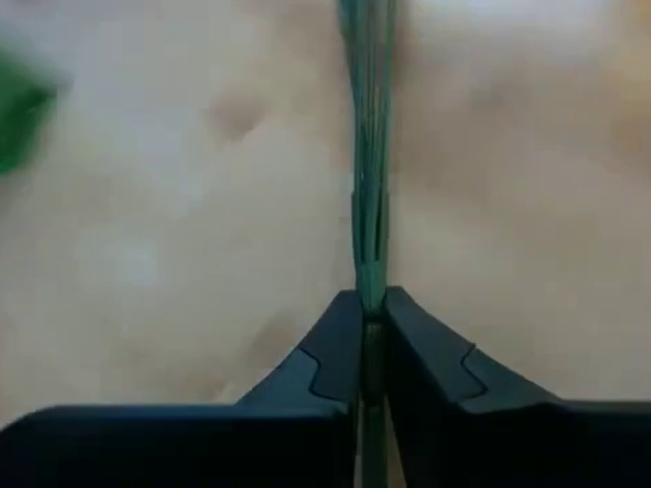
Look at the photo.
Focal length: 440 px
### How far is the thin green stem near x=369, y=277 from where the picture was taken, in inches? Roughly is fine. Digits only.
4

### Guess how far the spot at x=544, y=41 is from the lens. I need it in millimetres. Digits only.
107

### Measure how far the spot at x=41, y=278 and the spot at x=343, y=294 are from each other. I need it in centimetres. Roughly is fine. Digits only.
9

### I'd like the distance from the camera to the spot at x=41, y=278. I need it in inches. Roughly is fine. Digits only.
5

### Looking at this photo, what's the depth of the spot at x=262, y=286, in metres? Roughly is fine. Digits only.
0.11

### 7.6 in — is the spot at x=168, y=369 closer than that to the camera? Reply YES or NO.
YES.

